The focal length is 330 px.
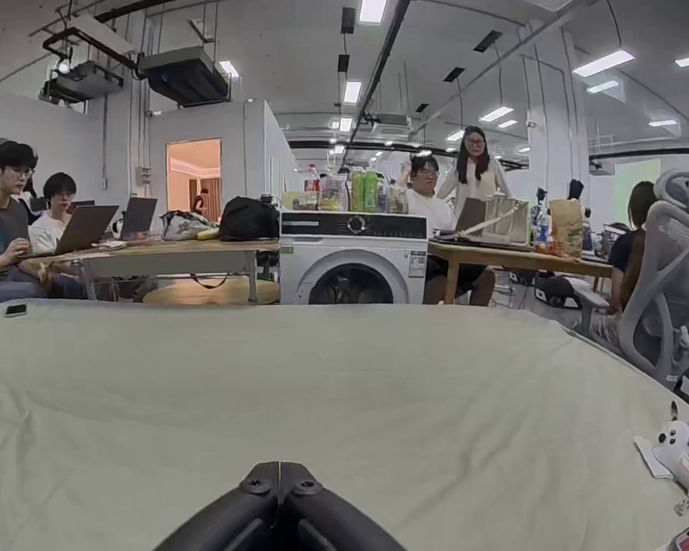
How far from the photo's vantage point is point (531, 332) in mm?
806

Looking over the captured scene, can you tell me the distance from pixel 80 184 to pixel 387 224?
570.8 centimetres

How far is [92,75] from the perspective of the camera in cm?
360.8

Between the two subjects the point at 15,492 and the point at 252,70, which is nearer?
the point at 15,492

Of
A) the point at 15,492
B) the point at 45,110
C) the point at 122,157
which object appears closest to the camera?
the point at 15,492

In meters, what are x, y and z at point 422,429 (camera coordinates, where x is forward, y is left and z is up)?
(0.379, -0.105, -0.188)

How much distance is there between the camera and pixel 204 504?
229 millimetres

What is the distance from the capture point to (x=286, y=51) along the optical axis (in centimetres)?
633.8

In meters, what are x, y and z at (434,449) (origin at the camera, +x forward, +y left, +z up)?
(0.342, -0.113, -0.195)

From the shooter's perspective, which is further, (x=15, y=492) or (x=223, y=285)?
(x=223, y=285)

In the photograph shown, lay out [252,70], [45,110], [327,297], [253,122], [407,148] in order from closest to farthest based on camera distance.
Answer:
[327,297] → [45,110] → [253,122] → [252,70] → [407,148]

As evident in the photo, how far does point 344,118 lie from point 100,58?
547.5cm

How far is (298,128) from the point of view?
7536 millimetres

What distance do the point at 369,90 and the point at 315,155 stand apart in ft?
6.71

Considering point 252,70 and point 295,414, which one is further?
point 252,70

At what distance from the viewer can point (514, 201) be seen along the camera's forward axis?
4.379 ft

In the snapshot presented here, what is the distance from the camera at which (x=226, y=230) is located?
118.4cm

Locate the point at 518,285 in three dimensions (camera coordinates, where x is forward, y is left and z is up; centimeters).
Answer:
(465.4, -265.2, -7.4)

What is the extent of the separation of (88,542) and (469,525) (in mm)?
337

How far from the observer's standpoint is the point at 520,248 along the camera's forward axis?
135.3cm

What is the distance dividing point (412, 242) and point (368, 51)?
722.2 cm

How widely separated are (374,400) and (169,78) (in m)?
5.80

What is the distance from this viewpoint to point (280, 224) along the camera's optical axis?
1252 millimetres
